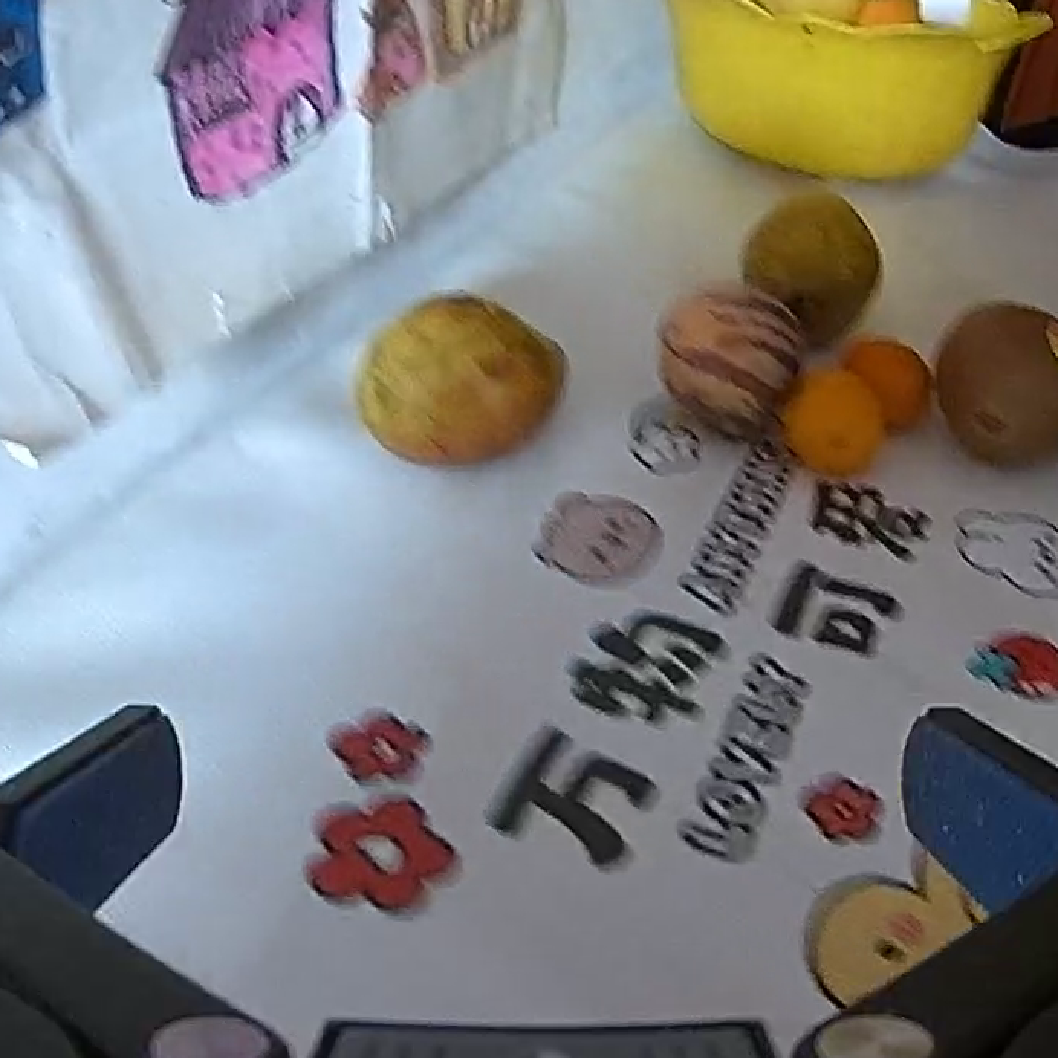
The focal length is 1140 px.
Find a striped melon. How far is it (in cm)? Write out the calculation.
Pixel: (731, 363)
Opposite edges: (663, 322), (790, 388)
Size in pixels = sqrt((790 - 663)^2 + (388 - 322)^2) = 143 px
Actual size: about 4.5 cm
Distance from the camera = focal length * actual size / size in pixels = 1140 * 4.5 / 143 = 35.9 cm
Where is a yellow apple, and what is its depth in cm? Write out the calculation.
Pixel: (459, 381)
Opposite edges: (376, 333), (533, 437)
Size in pixels = sqrt((533 - 376)^2 + (437 - 333)^2) = 188 px
Actual size: about 5.5 cm
Distance from the camera = focal length * actual size / size in pixels = 1140 * 5.5 / 188 = 33.4 cm
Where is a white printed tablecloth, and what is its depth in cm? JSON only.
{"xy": [257, 607], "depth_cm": 29.0}
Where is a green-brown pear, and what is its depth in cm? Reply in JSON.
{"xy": [811, 266], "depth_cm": 39.8}
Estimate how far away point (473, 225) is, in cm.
48.2
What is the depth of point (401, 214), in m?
0.413
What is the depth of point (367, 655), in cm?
28.0
